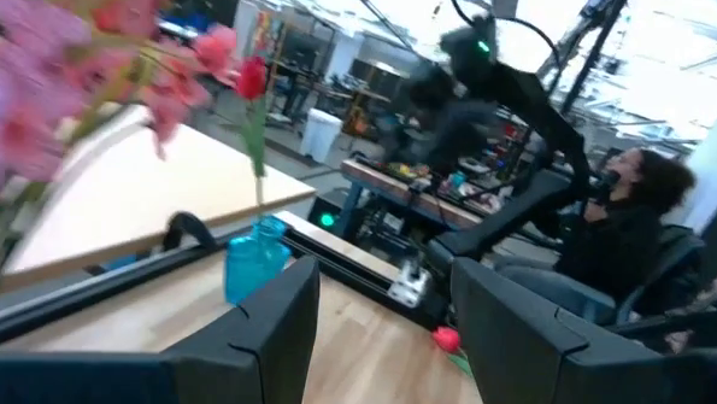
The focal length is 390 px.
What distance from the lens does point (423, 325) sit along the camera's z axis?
679mm

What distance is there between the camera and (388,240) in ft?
8.707

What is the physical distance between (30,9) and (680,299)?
2403 mm

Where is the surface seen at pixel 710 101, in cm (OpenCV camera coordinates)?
(371.7, -105.6, 414.7)

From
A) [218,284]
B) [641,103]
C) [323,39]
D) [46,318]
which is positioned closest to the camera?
[46,318]

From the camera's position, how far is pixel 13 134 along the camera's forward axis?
3.90 inches

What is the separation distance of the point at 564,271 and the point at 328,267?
1.596 m

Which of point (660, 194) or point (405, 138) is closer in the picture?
point (405, 138)

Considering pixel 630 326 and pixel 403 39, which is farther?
pixel 403 39

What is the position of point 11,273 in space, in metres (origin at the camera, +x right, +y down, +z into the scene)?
(-0.415, 0.085, 0.456)

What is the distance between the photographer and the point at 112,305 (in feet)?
1.514

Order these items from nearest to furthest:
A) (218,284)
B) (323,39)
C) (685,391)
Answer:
(685,391)
(218,284)
(323,39)

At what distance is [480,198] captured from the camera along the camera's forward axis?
1.902 meters

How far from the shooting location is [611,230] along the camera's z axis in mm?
1723

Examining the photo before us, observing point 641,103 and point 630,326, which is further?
point 641,103

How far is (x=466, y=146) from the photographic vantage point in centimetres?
45.9

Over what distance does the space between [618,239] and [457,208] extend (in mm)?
743

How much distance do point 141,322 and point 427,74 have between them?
0.455 m

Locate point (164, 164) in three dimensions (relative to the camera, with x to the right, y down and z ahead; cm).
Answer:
(-46.9, -9.0, 93.6)

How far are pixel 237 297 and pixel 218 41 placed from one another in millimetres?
411

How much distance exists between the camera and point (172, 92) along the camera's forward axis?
214mm

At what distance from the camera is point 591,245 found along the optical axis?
1.789 metres

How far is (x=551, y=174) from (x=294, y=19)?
17.767ft
